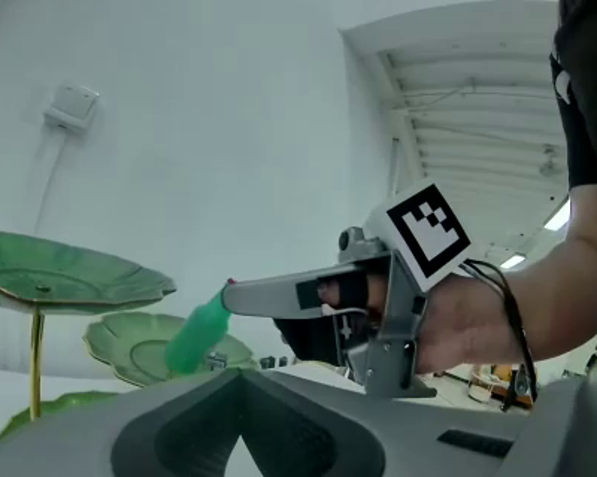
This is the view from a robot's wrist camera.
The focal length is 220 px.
Which is nearest the camera out of the spot at (358, 160) and the spot at (405, 382)? Answer: the spot at (405, 382)
Let me know the depth of the spot at (148, 96). Answer: approximately 15.4 inches
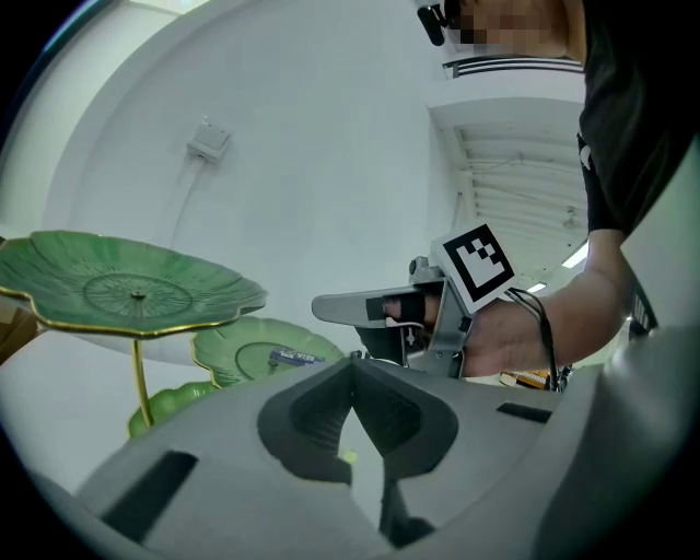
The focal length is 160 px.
Which is nearest the camera out of the spot at (349, 341) and the spot at (470, 336)? Answer: the spot at (470, 336)
Let me know the depth of the spot at (459, 259). Answer: approximately 4.5 inches
